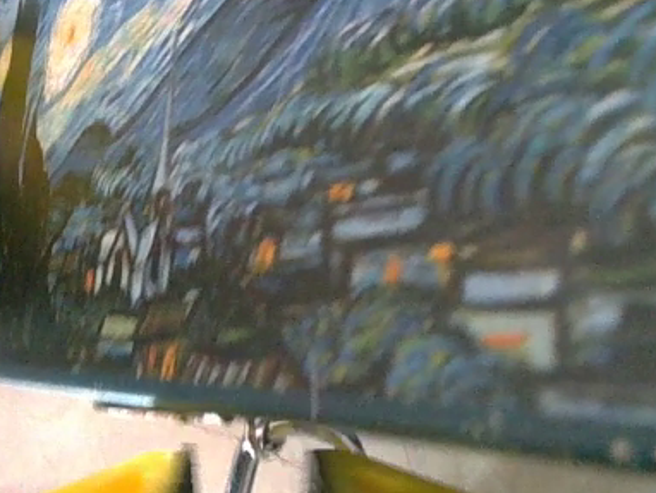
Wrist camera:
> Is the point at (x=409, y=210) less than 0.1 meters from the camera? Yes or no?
Yes
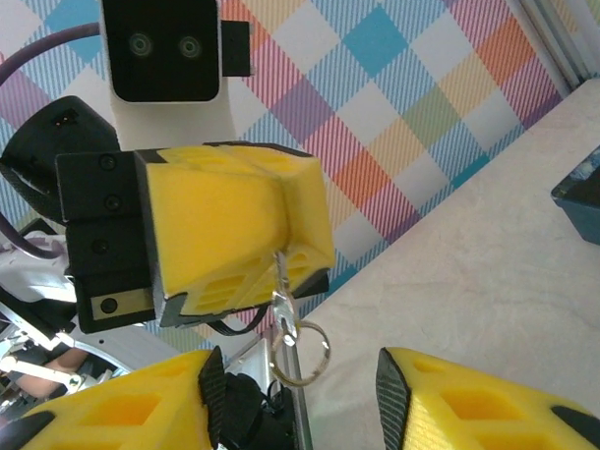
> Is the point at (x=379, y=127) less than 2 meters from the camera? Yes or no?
Yes
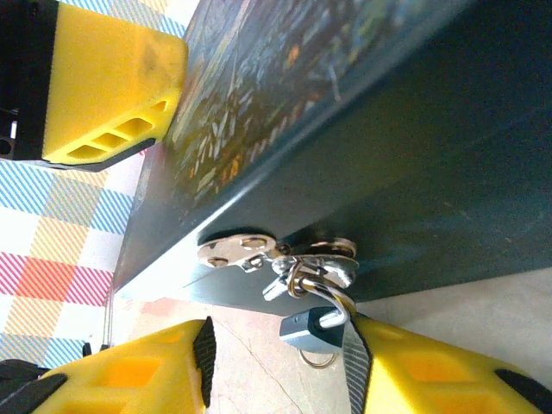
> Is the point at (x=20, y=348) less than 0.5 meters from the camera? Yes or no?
No
